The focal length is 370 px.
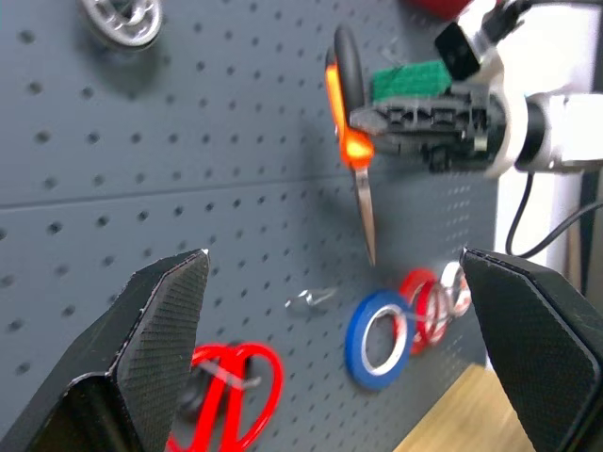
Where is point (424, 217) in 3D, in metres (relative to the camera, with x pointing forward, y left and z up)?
(0.488, -0.162, 0.016)

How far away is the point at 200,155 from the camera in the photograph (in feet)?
0.864

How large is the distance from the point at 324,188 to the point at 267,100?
0.320 feet

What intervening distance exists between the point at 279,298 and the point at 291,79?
188 millimetres

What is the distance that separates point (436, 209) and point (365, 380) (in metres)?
0.249

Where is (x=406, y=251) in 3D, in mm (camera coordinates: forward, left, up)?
(467, -132, -27)

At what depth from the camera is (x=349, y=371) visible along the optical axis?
40.7cm

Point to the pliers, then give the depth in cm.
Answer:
(351, 141), 25.5 cm

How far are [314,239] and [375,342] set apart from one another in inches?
6.85

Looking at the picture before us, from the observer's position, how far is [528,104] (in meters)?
0.275

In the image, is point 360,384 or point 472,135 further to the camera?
point 360,384

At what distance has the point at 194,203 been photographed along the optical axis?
26.5cm

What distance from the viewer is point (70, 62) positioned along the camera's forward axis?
0.659 feet

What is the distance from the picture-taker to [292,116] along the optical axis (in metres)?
0.313

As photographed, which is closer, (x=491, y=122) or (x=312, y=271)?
(x=491, y=122)

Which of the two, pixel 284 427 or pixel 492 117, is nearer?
pixel 492 117

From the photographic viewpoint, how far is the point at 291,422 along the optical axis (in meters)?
0.356

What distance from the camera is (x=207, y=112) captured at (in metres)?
0.263
